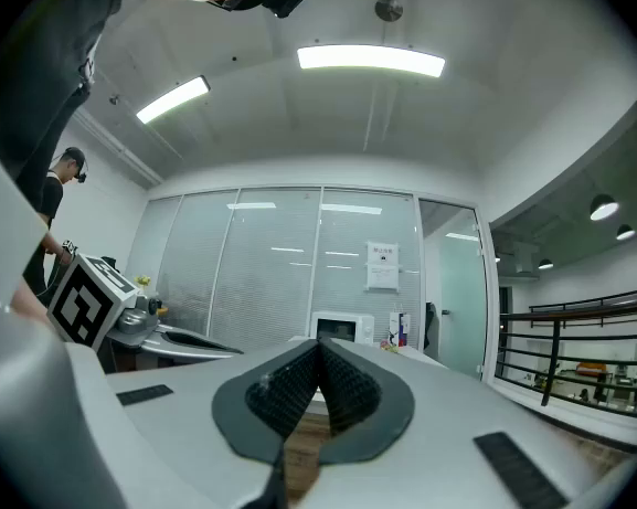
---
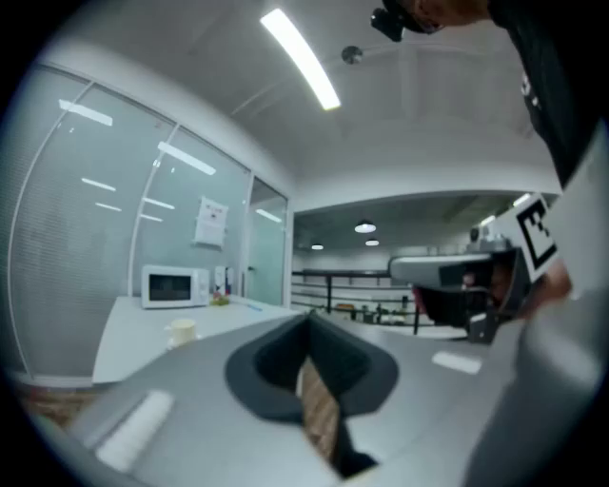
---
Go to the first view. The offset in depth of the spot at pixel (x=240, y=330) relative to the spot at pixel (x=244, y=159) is -2.1 ft.
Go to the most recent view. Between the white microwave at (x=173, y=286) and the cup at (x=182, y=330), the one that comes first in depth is the cup.
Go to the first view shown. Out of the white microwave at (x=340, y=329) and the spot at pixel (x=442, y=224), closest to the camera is the white microwave at (x=340, y=329).
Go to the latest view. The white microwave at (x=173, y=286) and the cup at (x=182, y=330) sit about 1.8 ft from each other.
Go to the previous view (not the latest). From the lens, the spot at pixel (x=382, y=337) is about 4.5 ft away.
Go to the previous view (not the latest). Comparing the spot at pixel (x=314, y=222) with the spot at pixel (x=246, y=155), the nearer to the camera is the spot at pixel (x=314, y=222).
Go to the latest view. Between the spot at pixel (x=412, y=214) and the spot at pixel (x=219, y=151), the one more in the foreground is the spot at pixel (x=219, y=151).
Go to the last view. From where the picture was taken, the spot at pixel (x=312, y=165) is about 8.9 ft away.
